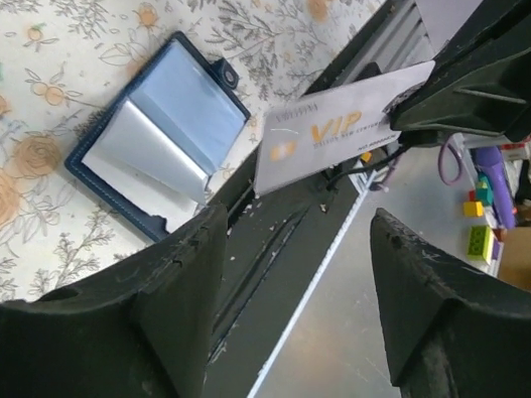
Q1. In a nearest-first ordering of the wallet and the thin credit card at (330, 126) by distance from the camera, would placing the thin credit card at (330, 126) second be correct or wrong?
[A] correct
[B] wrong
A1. B

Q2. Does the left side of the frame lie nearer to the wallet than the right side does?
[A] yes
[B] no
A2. A

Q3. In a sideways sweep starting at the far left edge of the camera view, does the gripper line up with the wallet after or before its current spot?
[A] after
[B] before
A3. B

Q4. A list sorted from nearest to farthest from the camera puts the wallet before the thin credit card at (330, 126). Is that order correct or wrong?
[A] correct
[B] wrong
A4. B

